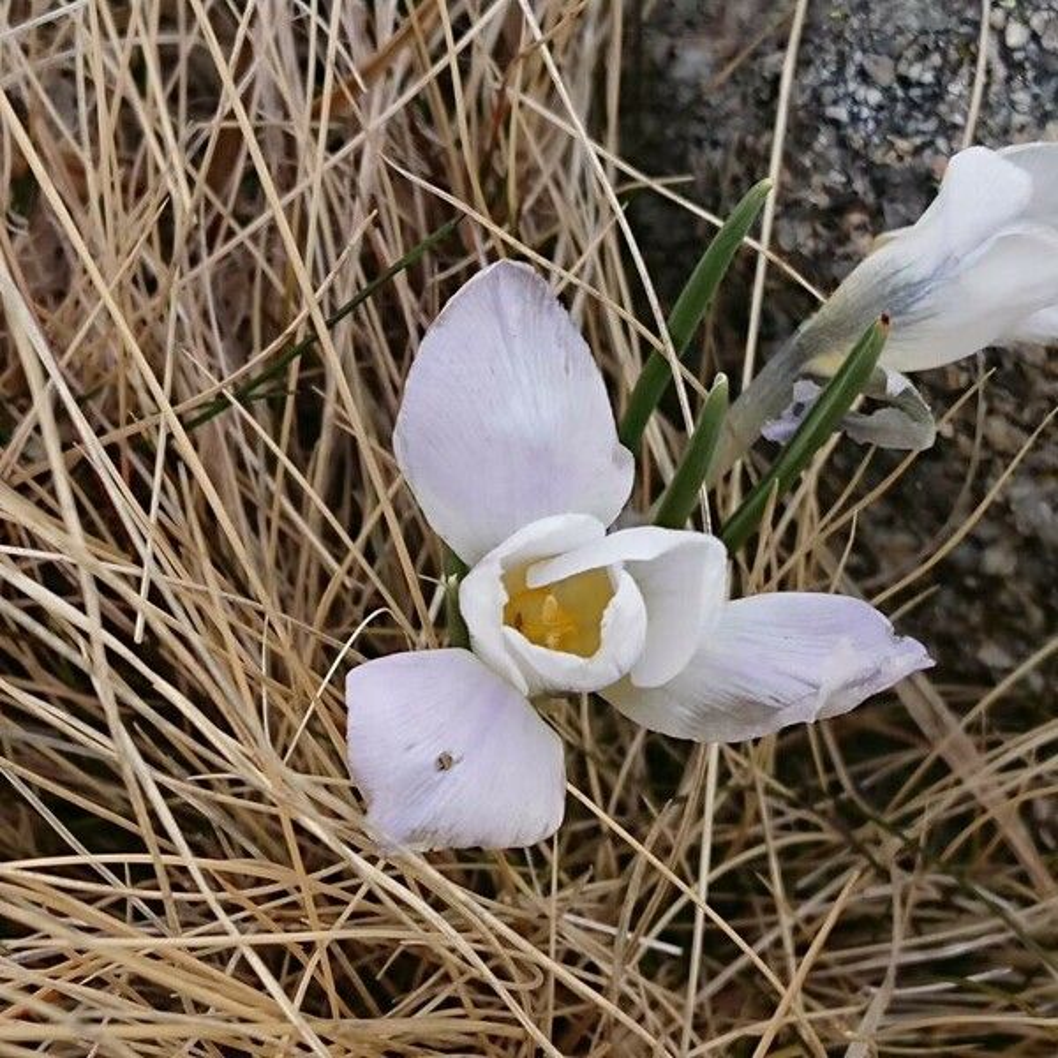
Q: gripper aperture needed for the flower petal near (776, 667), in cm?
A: Something like 1.4 cm.
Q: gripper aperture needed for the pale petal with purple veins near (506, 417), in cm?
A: Something like 2.2 cm.
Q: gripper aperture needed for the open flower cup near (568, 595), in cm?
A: Something like 4.8 cm.
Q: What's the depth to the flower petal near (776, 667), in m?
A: Its depth is about 0.227 m.
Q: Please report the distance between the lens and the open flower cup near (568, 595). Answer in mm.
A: It's 238 mm away.
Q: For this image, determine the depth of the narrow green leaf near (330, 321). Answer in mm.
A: Maybe 284 mm.
